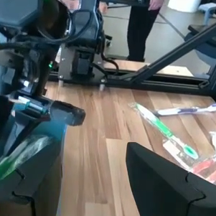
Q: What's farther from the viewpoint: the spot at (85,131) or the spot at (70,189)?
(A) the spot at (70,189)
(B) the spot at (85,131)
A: B
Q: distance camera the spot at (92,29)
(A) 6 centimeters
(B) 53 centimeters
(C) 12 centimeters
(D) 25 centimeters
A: B
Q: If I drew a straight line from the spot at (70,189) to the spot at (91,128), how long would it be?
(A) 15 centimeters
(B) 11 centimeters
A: A
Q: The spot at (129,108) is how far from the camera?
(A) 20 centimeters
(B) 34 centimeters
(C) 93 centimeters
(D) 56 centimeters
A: D
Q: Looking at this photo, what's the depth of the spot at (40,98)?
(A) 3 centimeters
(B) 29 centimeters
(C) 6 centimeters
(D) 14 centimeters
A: B
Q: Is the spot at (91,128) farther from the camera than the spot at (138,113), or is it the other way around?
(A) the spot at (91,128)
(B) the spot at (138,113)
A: B
